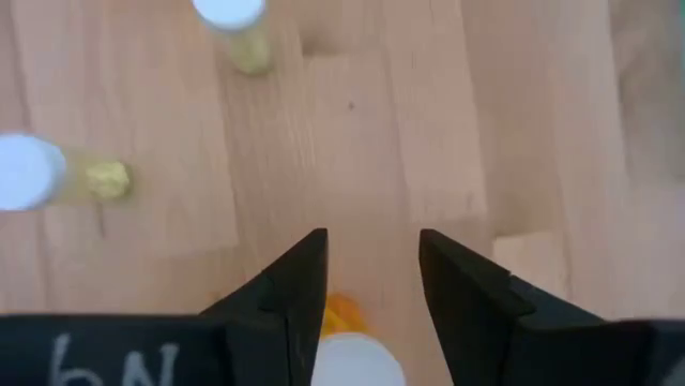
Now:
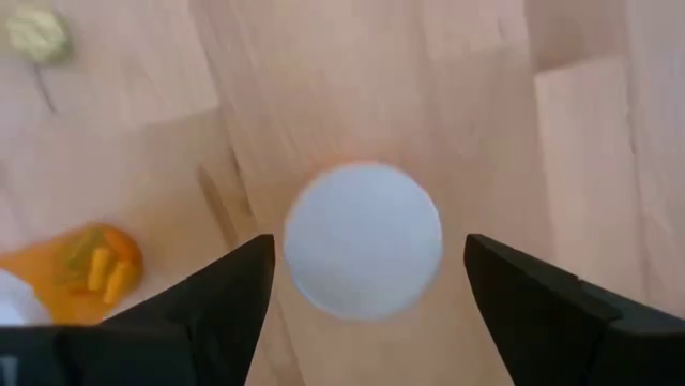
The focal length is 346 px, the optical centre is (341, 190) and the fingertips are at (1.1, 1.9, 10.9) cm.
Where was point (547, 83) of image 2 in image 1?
[502, 246]
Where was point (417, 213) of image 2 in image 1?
[392, 379]
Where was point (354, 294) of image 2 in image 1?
out of view
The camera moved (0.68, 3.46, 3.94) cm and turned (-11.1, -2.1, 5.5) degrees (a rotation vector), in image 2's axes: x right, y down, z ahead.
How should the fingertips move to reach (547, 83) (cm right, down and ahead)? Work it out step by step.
Match in image 1: (502, 246)
Lens distortion: small
Without the rotation = (502, 246) rotated by (11.1, 2.1, -5.5) degrees = (518, 163)
Disparity in y = 163 - 83 = 80 px
Pixels from centre = 163 - 190 = -27 px
Depth = (focal length * move down - pixels from centre * move ahead) / disparity = (346 * 3.46 - (-27) * 3.94) / 80 = (1197.16 - (-106.38)) / 80 = 1303.54 / 80 = 16.3 cm
Right of the camera ≈ 9.8 cm
Down from the camera ≈ -5.2 cm
Offset = (right, down, depth) - fingertips = (9.8, -5.2, 16.3) - (1.1, 1.9, 10.9) = (8.7, -7.1, 5.4) cm
Would closing now pinch that exact spot? no
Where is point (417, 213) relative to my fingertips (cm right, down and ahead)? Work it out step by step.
Match in image 1: (392, 379)
Lens distortion: small
Without the rotation = (392, 379) rotated by (11.1, 2.1, -5.5) degrees = (414, 295)
Disparity in y = 295 - 213 = 82 px
Pixels from centre = 295 - 190 = 105 px
Depth = (focal length * move down - pixels from centre * move ahead) / disparity = (346 * 3.46 - 105 * 3.94) / 82 = (1197.16 - 413.7) / 82 = 783.46 / 82 = 9.6 cm
Right of the camera = (x - centre x) * depth / focal length = (417 - 341) * 9.6 / 346 = 2.1 cm
Down from the camera = (y - centre y) * depth / focal length = (213 - 190) * 9.6 / 346 = 0.6 cm
Offset = (right, down, depth) - fingertips = (2.1, 0.6, 9.6) - (1.1, 1.9, 10.9) = (1.0, -1.3, -1.3) cm
Would closing now pinch that exact spot? maybe
